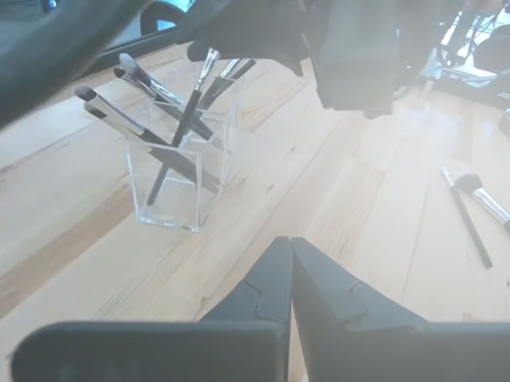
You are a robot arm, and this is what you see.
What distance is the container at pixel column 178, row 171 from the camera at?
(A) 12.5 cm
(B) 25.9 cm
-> B
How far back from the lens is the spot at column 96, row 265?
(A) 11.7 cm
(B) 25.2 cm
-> B
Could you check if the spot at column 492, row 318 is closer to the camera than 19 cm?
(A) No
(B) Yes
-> A
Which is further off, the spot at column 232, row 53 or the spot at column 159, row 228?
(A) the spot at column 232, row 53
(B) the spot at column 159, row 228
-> B
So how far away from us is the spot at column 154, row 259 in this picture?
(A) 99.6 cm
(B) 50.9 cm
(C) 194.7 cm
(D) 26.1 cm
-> D
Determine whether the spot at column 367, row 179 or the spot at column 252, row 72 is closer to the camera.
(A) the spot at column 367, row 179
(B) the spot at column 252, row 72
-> A
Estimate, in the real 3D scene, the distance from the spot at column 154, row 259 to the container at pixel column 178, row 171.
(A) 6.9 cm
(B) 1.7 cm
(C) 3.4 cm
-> A
